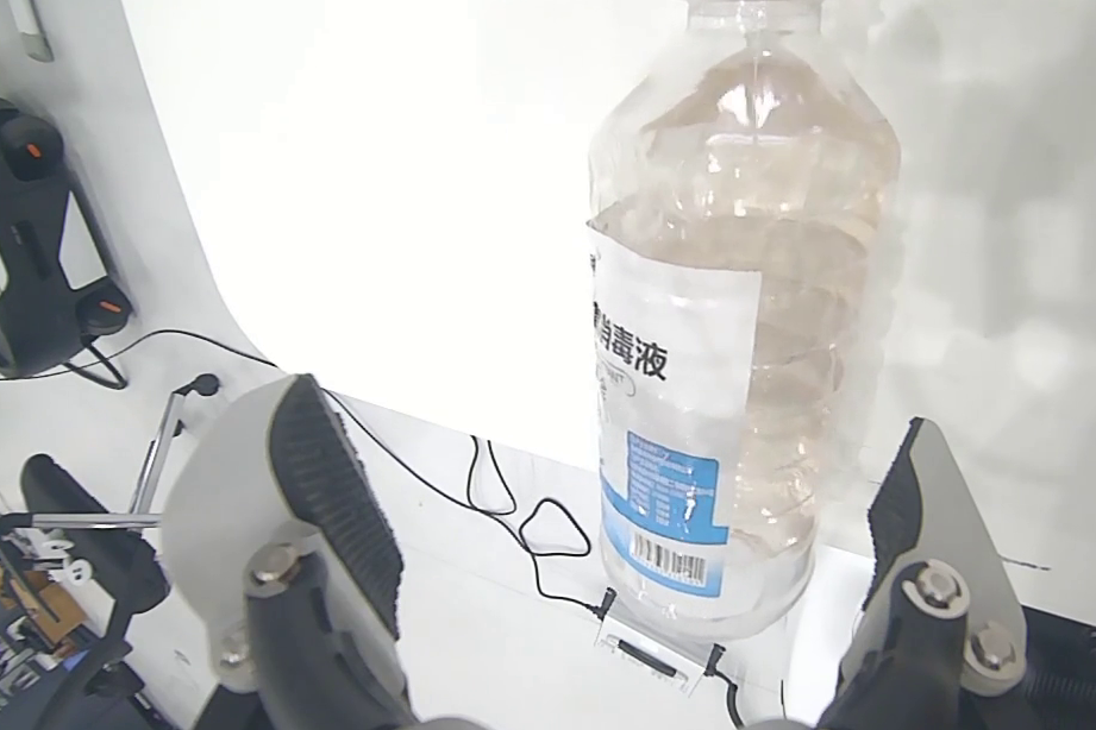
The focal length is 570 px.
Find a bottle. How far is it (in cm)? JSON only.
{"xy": [741, 178], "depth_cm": 9.7}
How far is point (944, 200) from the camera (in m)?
0.138
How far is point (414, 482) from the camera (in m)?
1.345
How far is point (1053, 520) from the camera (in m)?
0.166
